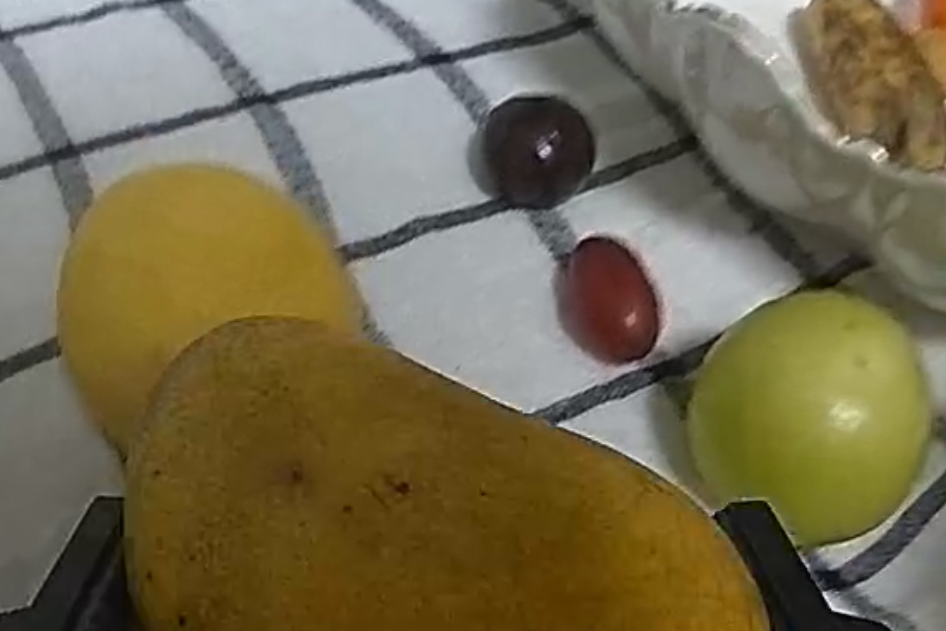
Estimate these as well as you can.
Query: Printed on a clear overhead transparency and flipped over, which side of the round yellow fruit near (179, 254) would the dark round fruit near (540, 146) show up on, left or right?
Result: left
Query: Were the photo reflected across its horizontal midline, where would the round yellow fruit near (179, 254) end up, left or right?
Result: left
